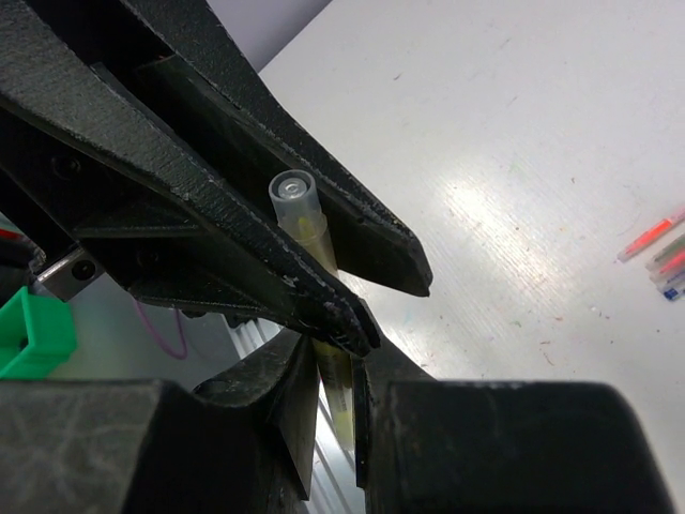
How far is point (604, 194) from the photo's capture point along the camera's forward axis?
1.394 ft

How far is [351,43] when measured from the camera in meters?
0.64

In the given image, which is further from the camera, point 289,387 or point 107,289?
point 107,289

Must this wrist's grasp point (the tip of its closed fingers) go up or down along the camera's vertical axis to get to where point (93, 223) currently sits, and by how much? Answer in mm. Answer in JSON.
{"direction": "up", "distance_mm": 26}

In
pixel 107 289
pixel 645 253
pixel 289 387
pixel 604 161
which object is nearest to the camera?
pixel 289 387

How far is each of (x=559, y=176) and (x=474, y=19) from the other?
0.26 metres

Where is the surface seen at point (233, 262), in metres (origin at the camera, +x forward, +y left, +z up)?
(0.081, 0.023, -0.002)

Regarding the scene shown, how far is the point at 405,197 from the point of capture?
525 mm

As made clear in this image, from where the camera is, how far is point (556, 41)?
494 millimetres

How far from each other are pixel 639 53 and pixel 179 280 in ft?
1.77

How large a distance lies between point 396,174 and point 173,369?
0.42m

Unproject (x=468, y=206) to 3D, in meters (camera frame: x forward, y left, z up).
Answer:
(0.486, -0.136, 0.056)

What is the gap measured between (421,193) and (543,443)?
50.0 centimetres

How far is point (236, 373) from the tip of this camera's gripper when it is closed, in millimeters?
71

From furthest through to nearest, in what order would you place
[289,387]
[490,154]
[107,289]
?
[107,289]
[490,154]
[289,387]

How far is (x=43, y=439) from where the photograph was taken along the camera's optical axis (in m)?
0.03

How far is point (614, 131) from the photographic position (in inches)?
17.20

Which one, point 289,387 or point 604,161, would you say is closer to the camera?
point 289,387

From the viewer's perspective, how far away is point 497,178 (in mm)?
480

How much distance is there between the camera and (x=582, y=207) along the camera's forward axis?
16.94 inches

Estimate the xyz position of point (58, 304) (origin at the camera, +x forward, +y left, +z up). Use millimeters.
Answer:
(738, 520, -89)

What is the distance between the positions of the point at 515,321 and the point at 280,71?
0.54 m

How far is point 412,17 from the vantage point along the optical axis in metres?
0.60

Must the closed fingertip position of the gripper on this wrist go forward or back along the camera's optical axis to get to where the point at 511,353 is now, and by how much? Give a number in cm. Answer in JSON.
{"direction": "forward", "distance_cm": 27.3}

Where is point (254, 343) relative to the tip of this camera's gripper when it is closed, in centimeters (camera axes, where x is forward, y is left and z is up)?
(40.8, 12.3, -9.9)

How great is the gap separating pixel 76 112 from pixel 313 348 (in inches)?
2.49

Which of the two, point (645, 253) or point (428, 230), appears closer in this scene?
point (645, 253)
